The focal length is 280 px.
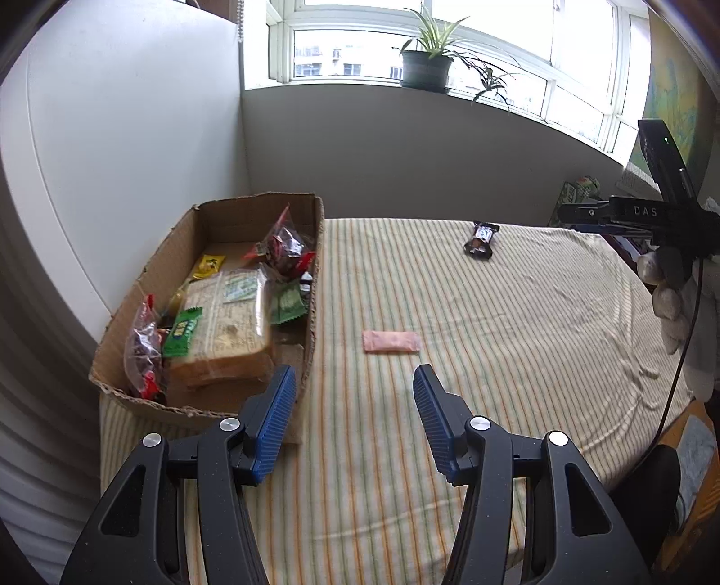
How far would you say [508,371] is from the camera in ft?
0.724

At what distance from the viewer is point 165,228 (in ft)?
1.000

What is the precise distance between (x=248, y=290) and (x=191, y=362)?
8.0 cm

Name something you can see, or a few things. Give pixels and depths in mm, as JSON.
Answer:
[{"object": "cardboard box", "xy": [213, 398], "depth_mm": 188}, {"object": "striped desk", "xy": [517, 338], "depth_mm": 251}, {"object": "wrapped bread loaf", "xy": [229, 328], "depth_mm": 191}, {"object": "pink sachet", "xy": [390, 340], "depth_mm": 243}]

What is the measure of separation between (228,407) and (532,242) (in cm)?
47.4

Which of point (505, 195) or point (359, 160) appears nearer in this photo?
point (359, 160)

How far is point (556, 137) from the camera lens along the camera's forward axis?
0.645 m

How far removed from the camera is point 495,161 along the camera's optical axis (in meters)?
0.726

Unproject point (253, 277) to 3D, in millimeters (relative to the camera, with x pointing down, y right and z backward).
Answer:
(-19, -91, -236)

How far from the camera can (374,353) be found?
0.234 meters

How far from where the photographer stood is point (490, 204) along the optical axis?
837mm

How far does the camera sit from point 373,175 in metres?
0.745

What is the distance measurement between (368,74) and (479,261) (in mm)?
1347

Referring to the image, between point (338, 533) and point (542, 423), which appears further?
point (542, 423)

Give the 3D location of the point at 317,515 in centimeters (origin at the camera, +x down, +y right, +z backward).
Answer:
(14.0, -2.4, -13.8)

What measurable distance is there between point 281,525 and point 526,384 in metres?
0.230

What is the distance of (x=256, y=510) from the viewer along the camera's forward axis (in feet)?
0.445

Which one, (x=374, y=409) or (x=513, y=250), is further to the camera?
(x=513, y=250)
